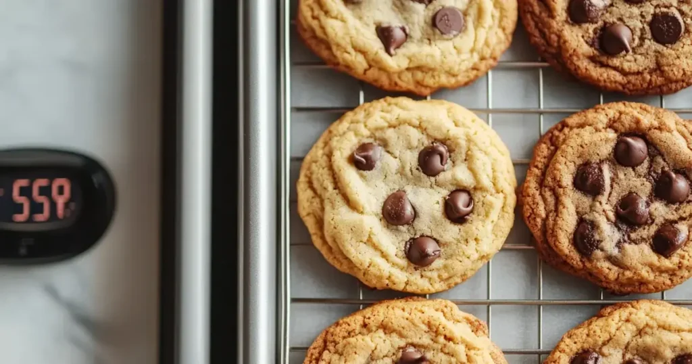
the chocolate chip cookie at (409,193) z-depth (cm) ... 35.5
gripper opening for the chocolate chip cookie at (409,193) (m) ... 0.080
